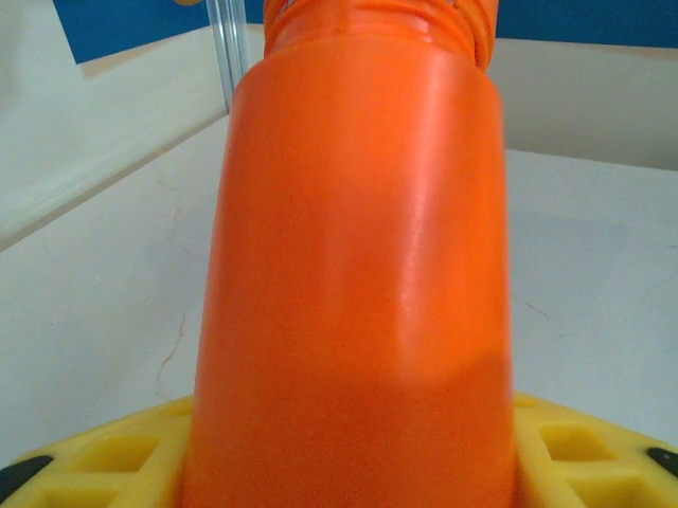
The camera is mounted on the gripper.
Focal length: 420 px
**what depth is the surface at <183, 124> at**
About 61.1 centimeters from the camera.

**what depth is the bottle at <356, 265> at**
About 5.4 centimeters from the camera.

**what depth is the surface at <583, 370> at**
About 27.3 centimeters from the camera.

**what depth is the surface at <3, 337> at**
About 30.3 centimeters from the camera.

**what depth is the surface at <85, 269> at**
About 36.4 centimeters from the camera.

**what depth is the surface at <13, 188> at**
About 40.0 centimeters from the camera.

